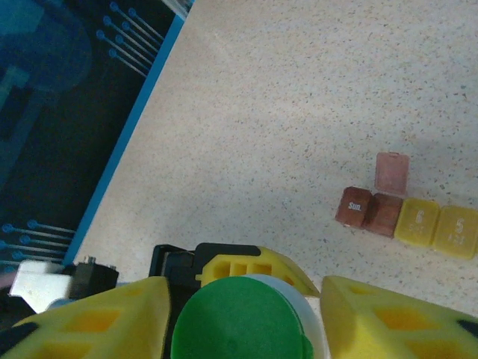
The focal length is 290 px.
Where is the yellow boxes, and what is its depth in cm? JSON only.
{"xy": [441, 228], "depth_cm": 24.1}
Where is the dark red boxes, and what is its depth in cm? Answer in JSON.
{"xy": [364, 208], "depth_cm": 28.5}
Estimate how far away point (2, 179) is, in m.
0.58
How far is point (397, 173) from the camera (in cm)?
26.5
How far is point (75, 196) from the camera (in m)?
0.69
